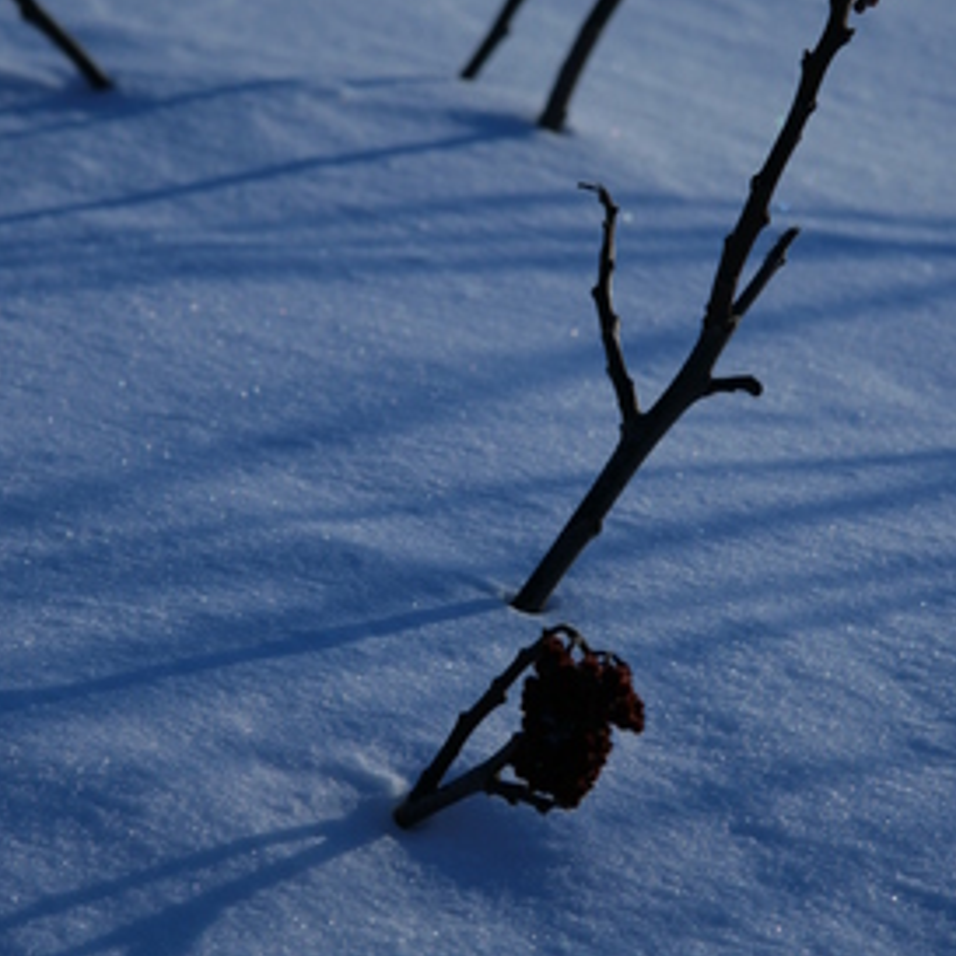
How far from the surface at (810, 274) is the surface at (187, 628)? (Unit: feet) 2.8
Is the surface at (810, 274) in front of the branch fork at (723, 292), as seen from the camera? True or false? False.
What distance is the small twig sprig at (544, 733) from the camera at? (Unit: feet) 4.5
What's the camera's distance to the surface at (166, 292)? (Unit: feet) 6.6
